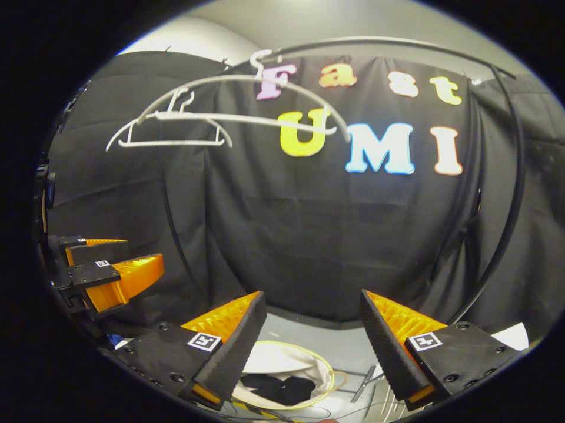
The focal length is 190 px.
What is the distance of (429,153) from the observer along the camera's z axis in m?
0.671

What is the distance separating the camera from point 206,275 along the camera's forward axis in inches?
41.16

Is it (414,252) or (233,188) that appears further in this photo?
(233,188)

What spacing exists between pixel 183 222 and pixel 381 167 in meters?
1.086

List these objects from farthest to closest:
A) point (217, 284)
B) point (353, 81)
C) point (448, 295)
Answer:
point (217, 284) → point (353, 81) → point (448, 295)

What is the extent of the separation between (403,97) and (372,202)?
702 mm

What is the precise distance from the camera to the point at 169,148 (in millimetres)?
897

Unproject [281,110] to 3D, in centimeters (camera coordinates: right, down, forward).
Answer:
(-3.3, -66.1, 94.2)

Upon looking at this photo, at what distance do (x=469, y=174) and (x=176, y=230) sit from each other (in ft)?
5.224

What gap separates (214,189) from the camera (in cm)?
108.4

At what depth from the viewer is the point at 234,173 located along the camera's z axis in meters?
1.055

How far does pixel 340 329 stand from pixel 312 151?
1197 millimetres

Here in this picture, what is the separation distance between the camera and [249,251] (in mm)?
1090

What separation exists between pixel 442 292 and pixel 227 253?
131.7 centimetres

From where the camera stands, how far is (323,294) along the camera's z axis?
96.3 centimetres

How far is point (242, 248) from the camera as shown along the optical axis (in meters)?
1.102

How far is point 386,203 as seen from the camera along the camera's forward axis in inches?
31.54

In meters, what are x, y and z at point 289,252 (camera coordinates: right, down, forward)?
(0.037, 0.253, 1.005)

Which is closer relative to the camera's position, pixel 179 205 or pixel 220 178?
pixel 179 205

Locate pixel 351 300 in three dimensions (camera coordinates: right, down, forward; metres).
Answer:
(0.374, 0.583, 0.914)

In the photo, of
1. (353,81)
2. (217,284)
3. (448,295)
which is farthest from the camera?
(217,284)

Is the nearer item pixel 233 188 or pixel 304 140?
pixel 304 140

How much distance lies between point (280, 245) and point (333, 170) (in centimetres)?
53.4
